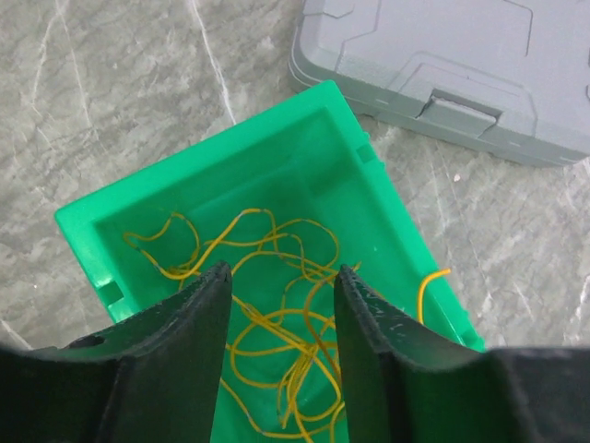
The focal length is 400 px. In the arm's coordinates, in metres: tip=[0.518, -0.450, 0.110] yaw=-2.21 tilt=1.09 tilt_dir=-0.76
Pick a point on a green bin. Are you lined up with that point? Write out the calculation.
Green bin: at (329, 139)
Going straight down, the gripper lands at: (256, 280)
Gap right in the image ≈ 0.022 m
Gap up in the image ≈ 0.059 m
Image right, in the arm's axes = (cos(yaw), sin(yaw)) = (cos(-2.21), sin(-2.21)) = (-0.597, -0.803)
Image up, in the arm's axes = (-sin(yaw), cos(yaw)) = (0.803, -0.597)
Move = gap right × image right + gap up × image up = 0.022 × (-0.597, -0.803) + 0.059 × (0.803, -0.597) = (0.034, -0.053) m
Target = tip + move = (0.518, -0.450) + (0.034, -0.053) = (0.552, -0.503) m
Length of the move = √(0.034² + (-0.053)²) = 0.063 m
Lined up (within 0.02 m)? 0.063 ≥ 0.02, so no
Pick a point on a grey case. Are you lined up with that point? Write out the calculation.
Grey case: at (463, 64)
Going straight down, the gripper lands at: (256, 280)
Gap right in the image ≈ 0.104 m
Gap up in the image ≈ 0.118 m
Image right, in the arm's axes = (cos(yaw), sin(yaw)) = (cos(-2.21), sin(-2.21)) = (-0.597, -0.803)
Image up, in the arm's axes = (-sin(yaw), cos(yaw)) = (0.803, -0.597)
Move = gap right × image right + gap up × image up = 0.104 × (-0.597, -0.803) + 0.118 × (0.803, -0.597) = (0.033, -0.154) m
Target = tip + move = (0.518, -0.450) + (0.033, -0.154) = (0.551, -0.604) m
Length of the move = √(0.033² + (-0.154)²) = 0.157 m
Lined up (within 0.02 m)? 0.157 ≥ 0.02, so no
